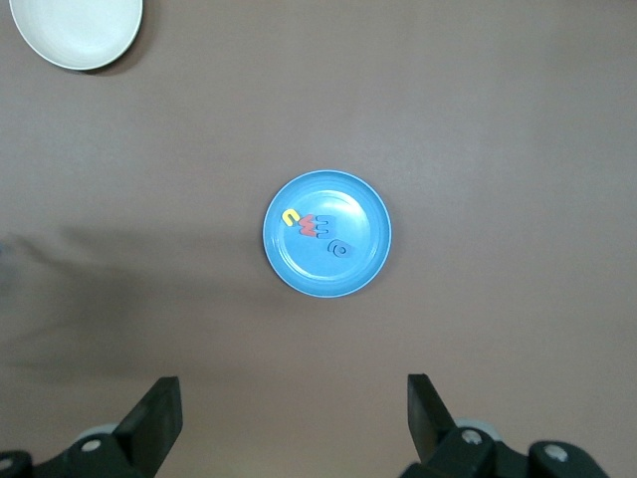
Do you see a cream-white plate anywhere? (yes/no)
Yes.
Give a pixel on a blue plate, and its distance along the optical axis in inches.
[350, 274], 24 in
How much distance separates the camera from the spot at pixel [507, 38]? Roughly is fine.
Relative to the camera, the spot at pixel [507, 38] sits at a depth of 22 in.
distance camera the spot at pixel [86, 210]
Roughly is fine.
The estimated depth of the spot at pixel [86, 210] from the camera is 25 in.
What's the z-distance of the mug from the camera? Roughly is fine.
I'd need a view that shows the mug, and this one doesn't.
